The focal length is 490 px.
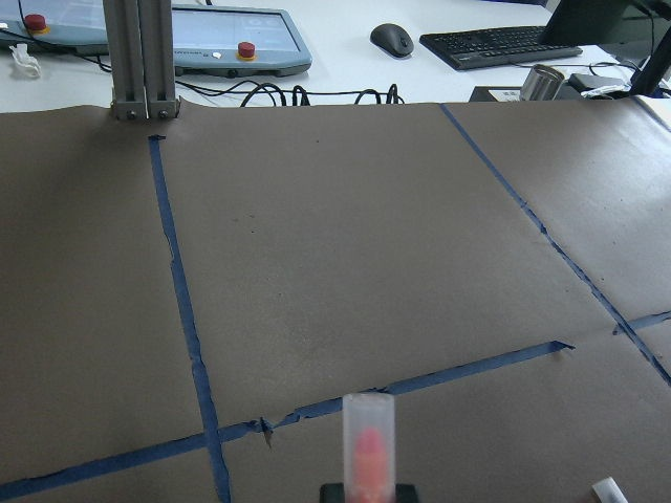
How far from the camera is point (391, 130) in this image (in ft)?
2.099

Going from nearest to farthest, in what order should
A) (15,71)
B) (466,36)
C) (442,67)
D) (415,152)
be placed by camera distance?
(415,152) → (15,71) → (442,67) → (466,36)

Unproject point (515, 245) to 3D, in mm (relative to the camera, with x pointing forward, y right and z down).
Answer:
(529, 194, -9)

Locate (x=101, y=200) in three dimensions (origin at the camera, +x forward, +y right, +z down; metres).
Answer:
(0.458, -0.220, -0.050)

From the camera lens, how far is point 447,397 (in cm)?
38.6

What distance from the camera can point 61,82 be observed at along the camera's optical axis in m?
0.744

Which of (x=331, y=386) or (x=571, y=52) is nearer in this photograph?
(x=331, y=386)

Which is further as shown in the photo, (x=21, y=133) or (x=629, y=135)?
(x=629, y=135)

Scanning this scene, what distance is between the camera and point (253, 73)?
84.7 centimetres

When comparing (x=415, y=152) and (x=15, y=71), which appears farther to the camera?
(x=15, y=71)

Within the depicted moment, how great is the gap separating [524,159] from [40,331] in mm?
584

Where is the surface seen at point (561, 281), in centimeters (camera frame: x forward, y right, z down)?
(50.4, 23.3, 2.8)

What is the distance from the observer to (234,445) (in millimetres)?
330

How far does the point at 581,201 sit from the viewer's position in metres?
0.610

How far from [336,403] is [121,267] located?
0.696ft

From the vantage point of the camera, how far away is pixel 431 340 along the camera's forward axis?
0.421 m

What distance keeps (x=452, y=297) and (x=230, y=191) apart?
0.807ft

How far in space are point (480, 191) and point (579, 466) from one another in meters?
0.322

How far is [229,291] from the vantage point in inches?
16.35

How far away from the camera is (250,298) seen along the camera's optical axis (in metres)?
0.415

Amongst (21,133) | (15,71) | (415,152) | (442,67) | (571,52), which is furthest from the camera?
(571,52)

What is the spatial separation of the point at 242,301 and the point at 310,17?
887 millimetres

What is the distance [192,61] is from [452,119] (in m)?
0.437
